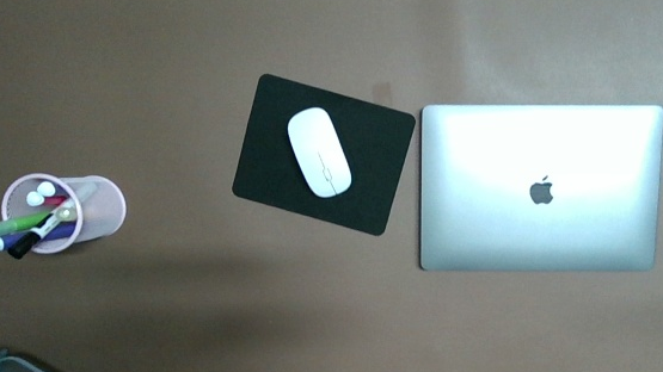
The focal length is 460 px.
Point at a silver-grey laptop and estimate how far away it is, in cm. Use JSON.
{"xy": [533, 188], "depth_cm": 58.8}
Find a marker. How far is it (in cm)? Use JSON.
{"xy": [61, 214], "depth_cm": 50.9}
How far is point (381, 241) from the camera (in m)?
0.607
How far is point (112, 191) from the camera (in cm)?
59.8
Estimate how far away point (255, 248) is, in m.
0.612
